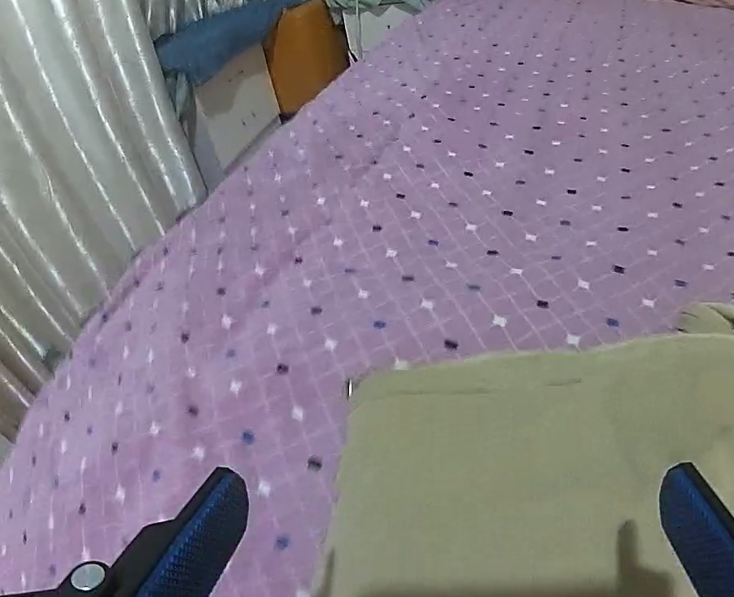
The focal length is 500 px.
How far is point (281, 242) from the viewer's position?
44.8 cm

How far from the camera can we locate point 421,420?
227mm

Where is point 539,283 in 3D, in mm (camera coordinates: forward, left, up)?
(356, -127, 13)

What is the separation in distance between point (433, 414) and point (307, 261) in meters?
0.226

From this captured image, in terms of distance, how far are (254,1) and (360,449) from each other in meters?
1.803

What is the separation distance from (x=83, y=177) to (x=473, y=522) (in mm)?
1282

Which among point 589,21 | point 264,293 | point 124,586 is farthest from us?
point 589,21

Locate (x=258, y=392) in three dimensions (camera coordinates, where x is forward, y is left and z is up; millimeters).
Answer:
(330, 74, -62)

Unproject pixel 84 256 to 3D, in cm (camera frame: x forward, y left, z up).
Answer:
(116.0, 74.3, 12.1)

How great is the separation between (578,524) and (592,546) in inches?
0.43

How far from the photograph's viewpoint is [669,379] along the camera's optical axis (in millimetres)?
185

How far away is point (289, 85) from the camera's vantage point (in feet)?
5.308

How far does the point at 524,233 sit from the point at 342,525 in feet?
0.950

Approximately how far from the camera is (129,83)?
115.3 centimetres

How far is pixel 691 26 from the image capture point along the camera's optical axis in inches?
33.12

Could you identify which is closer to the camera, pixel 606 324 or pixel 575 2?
pixel 606 324

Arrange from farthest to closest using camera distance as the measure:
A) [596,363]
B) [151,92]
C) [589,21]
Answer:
[151,92]
[589,21]
[596,363]

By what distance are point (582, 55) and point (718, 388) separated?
725mm

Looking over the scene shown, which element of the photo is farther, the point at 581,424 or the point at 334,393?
the point at 334,393

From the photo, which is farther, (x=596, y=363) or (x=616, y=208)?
(x=616, y=208)

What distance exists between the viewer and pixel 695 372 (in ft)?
0.590

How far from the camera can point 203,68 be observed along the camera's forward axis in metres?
1.303

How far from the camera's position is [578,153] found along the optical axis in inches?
18.88
